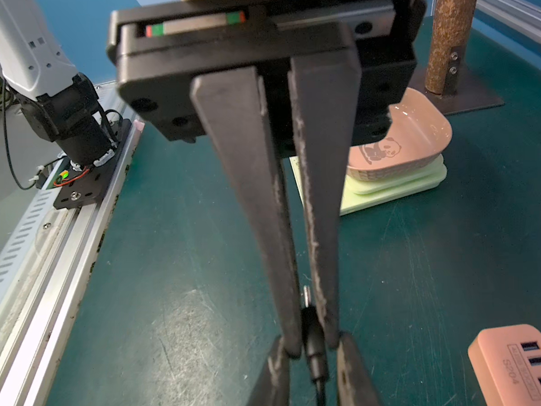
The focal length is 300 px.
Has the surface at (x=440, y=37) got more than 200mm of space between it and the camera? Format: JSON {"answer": true}
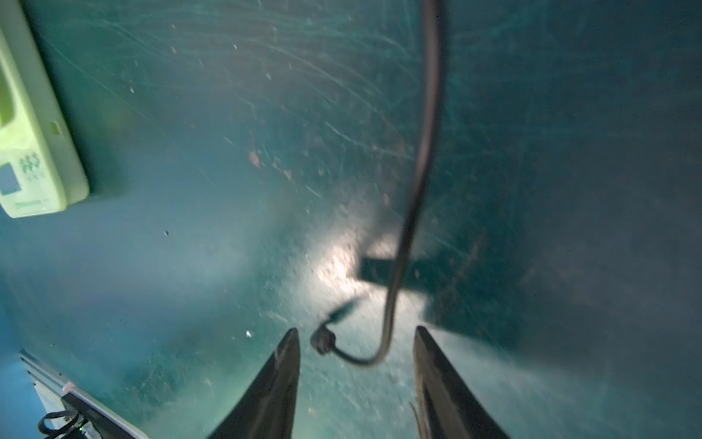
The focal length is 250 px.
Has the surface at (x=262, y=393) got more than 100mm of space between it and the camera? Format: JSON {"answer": false}
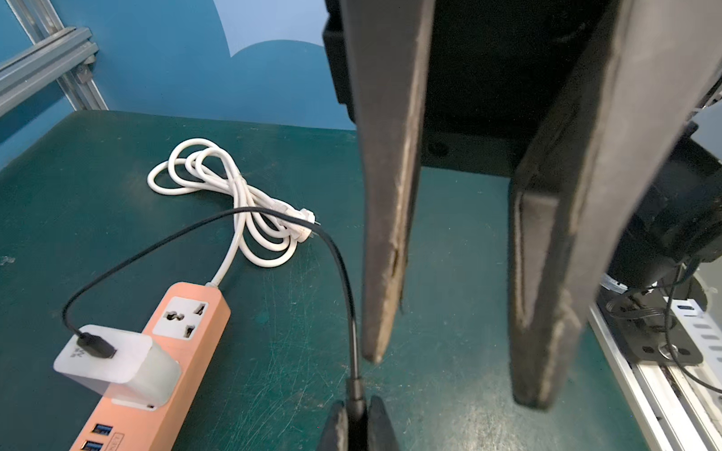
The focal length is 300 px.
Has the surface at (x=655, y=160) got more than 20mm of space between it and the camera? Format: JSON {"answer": true}
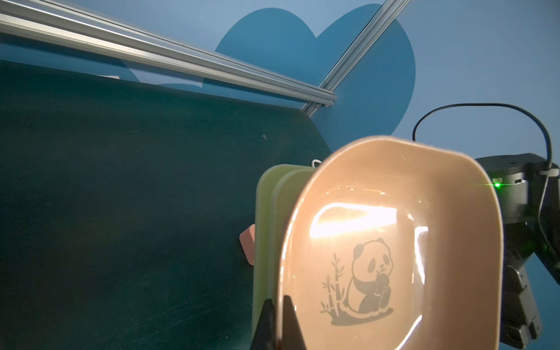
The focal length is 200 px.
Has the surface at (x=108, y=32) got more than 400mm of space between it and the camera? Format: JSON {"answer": false}
